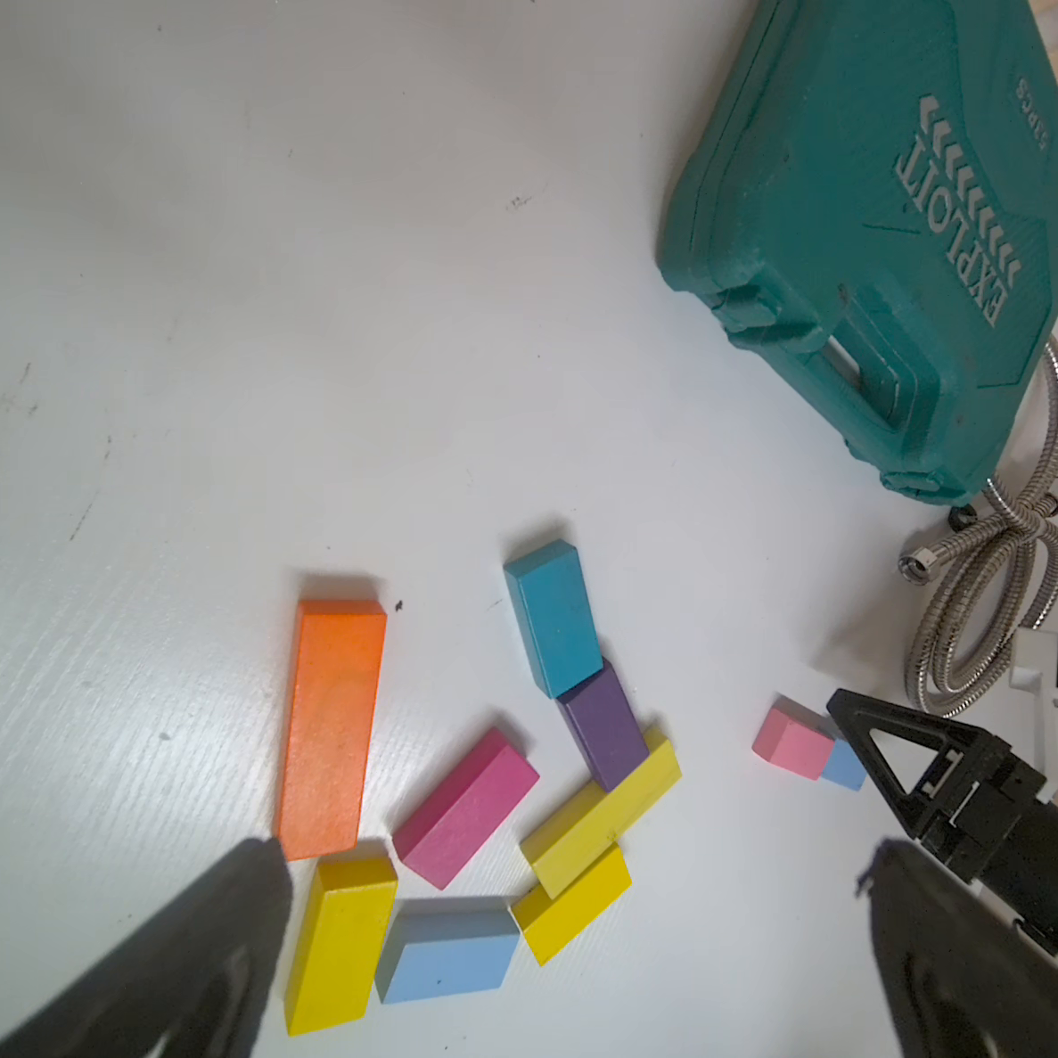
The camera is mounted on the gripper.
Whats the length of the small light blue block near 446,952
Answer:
0.062 m
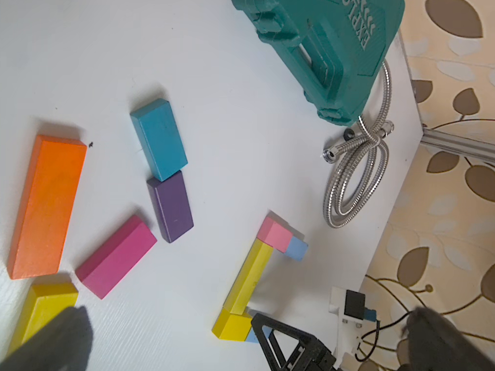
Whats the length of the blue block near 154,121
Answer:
0.062 m
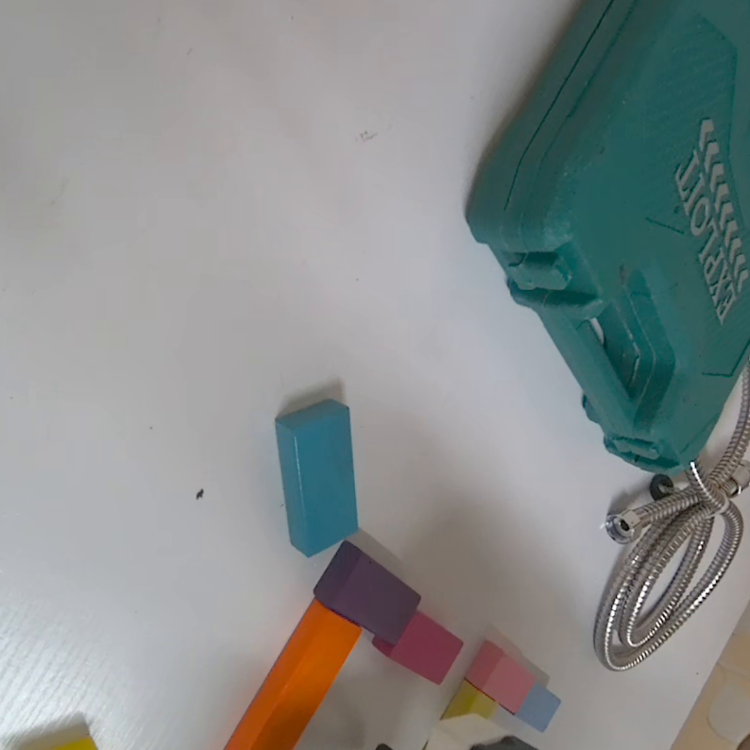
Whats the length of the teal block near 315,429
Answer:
0.062 m
